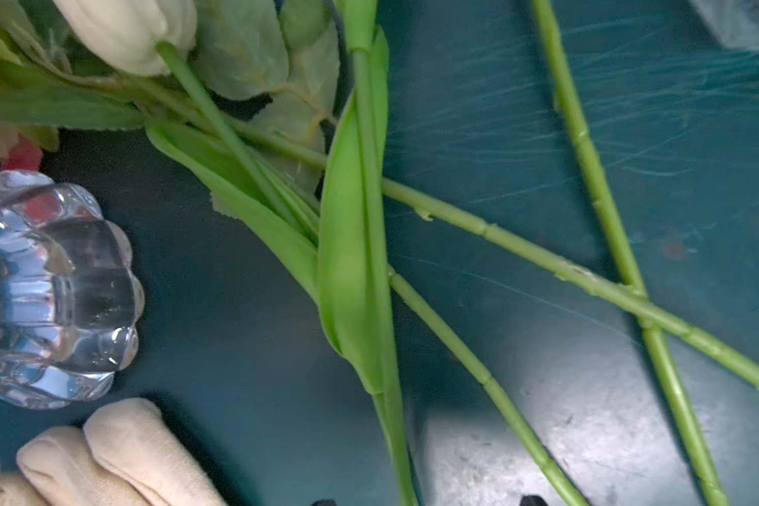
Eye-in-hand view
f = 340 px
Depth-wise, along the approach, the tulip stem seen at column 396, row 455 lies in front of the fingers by 0.029 metres.
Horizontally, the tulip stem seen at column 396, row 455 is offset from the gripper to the left.
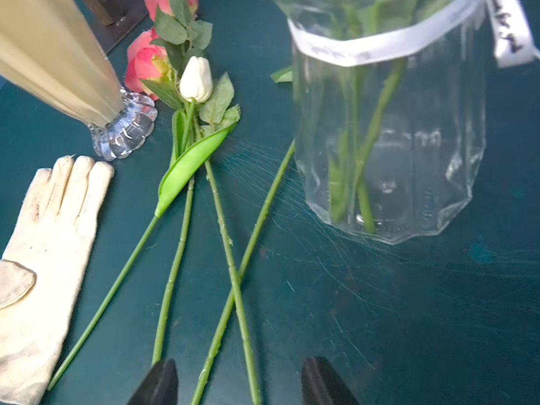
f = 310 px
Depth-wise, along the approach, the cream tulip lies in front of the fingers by 0.286 metres.
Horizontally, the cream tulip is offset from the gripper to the left.
